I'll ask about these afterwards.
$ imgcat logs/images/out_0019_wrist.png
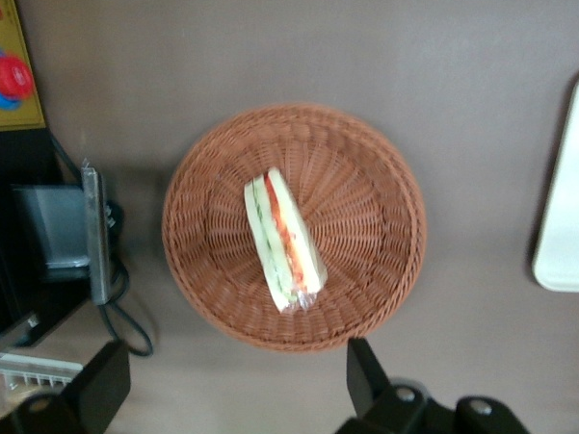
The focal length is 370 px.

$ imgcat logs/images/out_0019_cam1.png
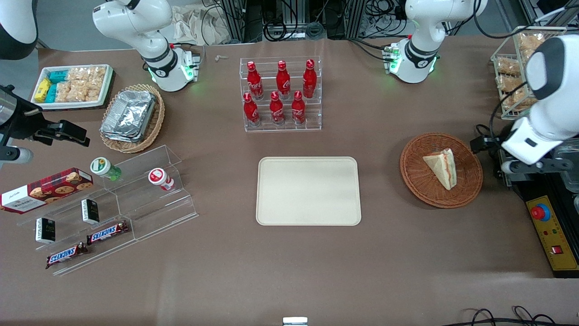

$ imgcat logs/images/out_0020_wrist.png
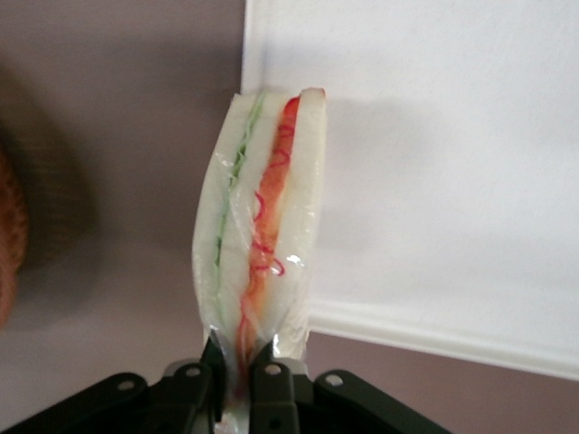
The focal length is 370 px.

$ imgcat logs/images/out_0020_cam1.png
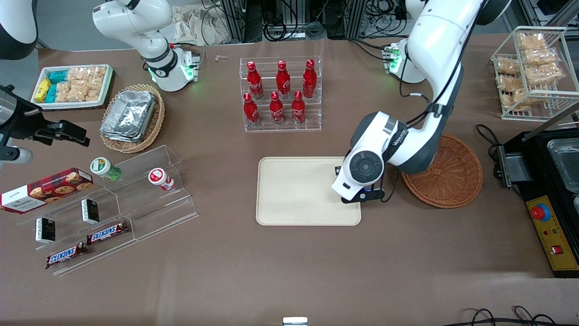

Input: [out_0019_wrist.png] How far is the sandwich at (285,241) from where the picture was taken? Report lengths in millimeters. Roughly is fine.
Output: 375 millimetres.
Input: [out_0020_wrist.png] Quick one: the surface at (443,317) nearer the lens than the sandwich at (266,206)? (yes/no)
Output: No.
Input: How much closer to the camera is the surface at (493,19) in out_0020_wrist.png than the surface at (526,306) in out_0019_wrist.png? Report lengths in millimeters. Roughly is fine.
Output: 278 millimetres.
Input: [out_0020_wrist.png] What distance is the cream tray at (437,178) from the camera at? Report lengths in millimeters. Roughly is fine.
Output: 247 millimetres.
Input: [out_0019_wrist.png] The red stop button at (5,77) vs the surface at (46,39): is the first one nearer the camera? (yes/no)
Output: Yes.
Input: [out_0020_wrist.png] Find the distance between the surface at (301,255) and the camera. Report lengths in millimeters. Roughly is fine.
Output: 143 millimetres.
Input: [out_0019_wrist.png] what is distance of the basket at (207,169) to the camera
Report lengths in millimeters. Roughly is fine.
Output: 417 millimetres.
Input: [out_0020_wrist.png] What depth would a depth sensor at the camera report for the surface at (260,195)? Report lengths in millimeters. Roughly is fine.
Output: 146 millimetres.
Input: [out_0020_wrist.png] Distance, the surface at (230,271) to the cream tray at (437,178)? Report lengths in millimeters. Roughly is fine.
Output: 168 millimetres.
